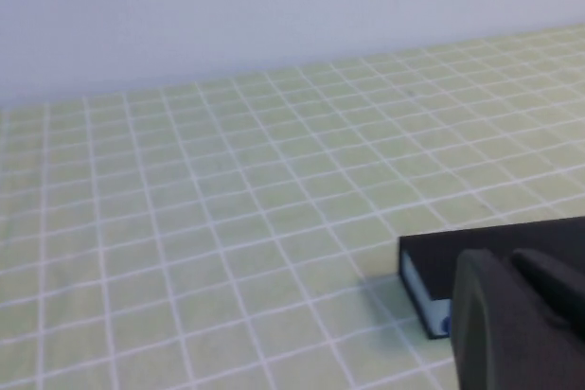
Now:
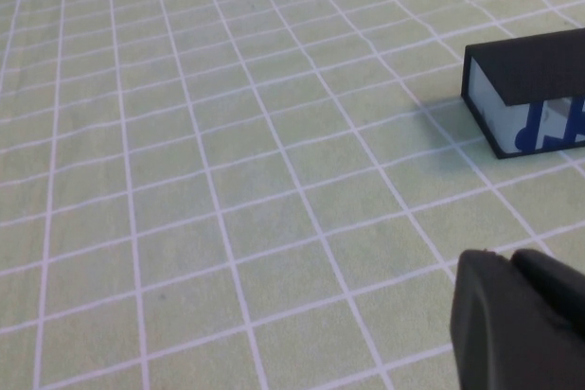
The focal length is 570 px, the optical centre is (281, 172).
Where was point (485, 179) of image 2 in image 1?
[418, 359]
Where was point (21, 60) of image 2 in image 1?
[6, 207]
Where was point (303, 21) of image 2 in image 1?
[265, 185]
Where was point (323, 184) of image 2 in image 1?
[283, 356]
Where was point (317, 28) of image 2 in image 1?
[277, 194]
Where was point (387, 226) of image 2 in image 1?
out of view
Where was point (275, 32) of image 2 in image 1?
[241, 194]
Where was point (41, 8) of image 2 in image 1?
[23, 150]
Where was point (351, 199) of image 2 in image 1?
[307, 373]
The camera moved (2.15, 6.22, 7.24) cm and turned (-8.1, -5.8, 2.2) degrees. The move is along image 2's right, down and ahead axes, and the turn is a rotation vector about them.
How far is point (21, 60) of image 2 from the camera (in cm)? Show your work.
In image 1: (6, 207)
Lens distortion: small
Without the rotation = (6, 207) rotated by (8.1, 5.8, -2.2) degrees = (74, 135)
Shift in y = 135 − 60 = 75 px
Pixels from centre = 135 − 172 = -37 px
Depth = (focal length × move down − pixels from centre × move ahead) / shift = (570 × 6.22 − (-37) × 7.24) / 75 = (3545.4 − (-267.88)) / 75 = 3813.28 / 75 = 50.8 cm
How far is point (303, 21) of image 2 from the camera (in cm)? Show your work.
In image 1: (265, 185)
Lens distortion: small
Without the rotation = (265, 185) rotated by (8.1, 5.8, -2.2) degrees = (322, 103)
Shift in y = 103 − 21 = 82 px
Pixels from centre = 103 − 172 = -69 px
Depth = (focal length × move down − pixels from centre × move ahead) / shift = (570 × 6.22 − (-69) × 7.24) / 82 = (3545.4 − (-499.56)) / 82 = 4044.96 / 82 = 49.3 cm
